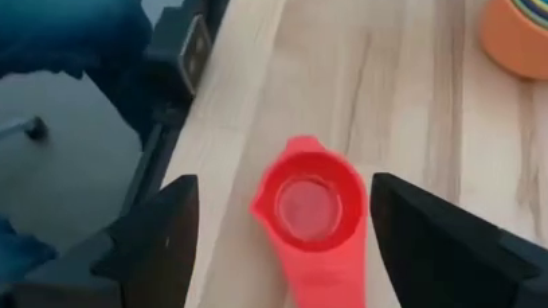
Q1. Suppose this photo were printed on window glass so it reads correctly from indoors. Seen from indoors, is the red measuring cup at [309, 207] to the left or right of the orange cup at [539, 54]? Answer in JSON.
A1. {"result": "left"}

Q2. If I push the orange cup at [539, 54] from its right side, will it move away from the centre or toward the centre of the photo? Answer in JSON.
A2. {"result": "toward the centre"}

